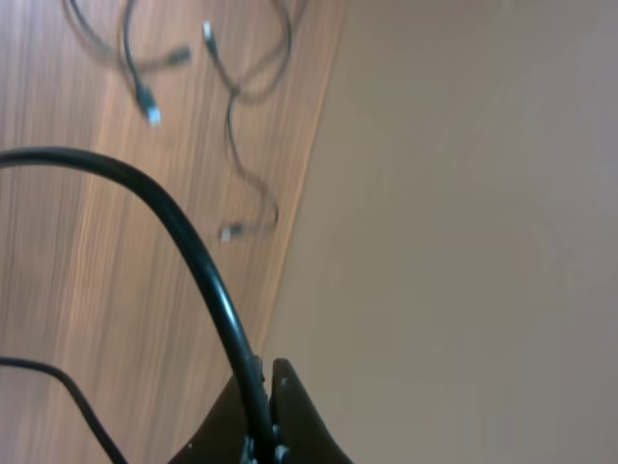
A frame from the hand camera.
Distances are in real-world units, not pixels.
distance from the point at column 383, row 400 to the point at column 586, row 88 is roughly 48 centimetres
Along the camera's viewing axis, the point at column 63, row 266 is 40 centimetres out.
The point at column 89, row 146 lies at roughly 39 centimetres from the camera.
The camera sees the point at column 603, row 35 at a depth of 51 centimetres.
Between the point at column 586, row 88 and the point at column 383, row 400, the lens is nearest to the point at column 586, row 88.
